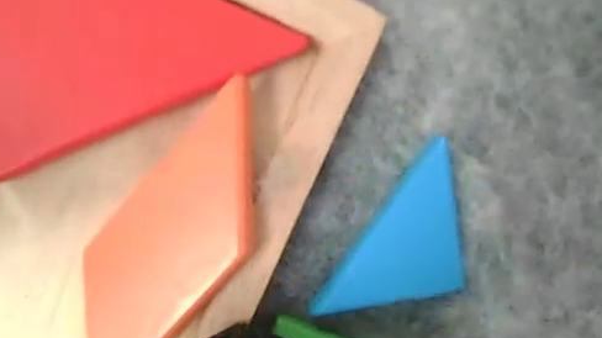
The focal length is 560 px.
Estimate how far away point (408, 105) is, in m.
0.127
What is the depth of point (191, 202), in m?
0.118
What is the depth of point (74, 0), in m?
0.110
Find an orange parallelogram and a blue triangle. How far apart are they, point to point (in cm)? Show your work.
Orange parallelogram: pixel (172, 242), depth ≈ 12.1 cm
Blue triangle: pixel (407, 242), depth ≈ 12.4 cm
Gap in the image plane ≈ 5.2 cm
Depth gap = 12.4 − 12.1 = 0.3 cm
Distance = √(gap in the image plane² + depth gap²) = √(5.2² + 0.3²) = 5.2 cm
